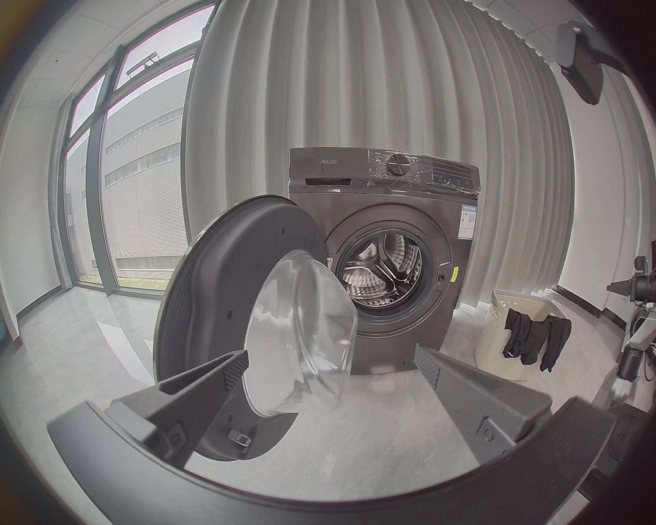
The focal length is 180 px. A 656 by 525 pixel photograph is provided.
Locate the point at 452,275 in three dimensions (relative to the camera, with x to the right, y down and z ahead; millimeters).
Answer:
(420, 44, 520)

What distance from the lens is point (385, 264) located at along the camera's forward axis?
2.701 feet

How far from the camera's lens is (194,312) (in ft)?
0.390

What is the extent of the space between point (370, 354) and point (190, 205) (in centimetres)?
114.5

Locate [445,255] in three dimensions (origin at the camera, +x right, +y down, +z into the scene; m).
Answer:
(0.381, -0.024, 0.506)

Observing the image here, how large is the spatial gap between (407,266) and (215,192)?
3.396 feet

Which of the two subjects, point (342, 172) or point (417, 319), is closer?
point (342, 172)

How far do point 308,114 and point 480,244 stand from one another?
1307mm

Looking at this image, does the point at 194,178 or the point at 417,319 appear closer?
the point at 417,319

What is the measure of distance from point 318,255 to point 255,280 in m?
0.225

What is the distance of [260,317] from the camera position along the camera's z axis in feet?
0.640

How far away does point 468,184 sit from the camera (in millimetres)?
418

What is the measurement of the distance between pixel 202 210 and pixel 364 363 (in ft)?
3.535

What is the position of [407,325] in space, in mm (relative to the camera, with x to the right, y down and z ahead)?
(291, 230, 594)

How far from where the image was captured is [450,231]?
0.474 metres

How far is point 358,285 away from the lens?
844mm

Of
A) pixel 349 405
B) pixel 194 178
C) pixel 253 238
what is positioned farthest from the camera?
pixel 194 178

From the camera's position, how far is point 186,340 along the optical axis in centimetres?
11.0

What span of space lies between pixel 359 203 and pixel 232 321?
0.417 meters

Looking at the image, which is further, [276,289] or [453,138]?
[453,138]

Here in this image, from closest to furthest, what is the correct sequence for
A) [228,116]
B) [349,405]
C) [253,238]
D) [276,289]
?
[253,238]
[276,289]
[349,405]
[228,116]

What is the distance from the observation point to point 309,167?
423mm

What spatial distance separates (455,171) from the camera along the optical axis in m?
0.415
